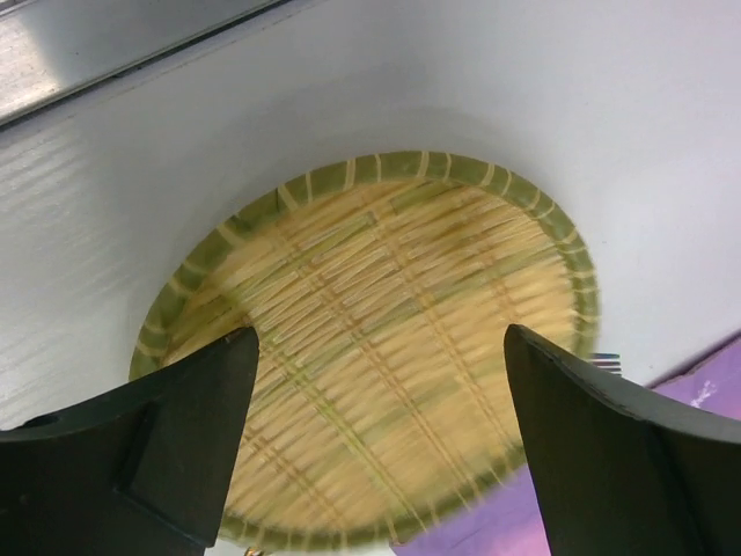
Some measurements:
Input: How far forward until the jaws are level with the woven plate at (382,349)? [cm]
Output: Around 1.2 cm.
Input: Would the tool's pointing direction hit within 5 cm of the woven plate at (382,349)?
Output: Yes.
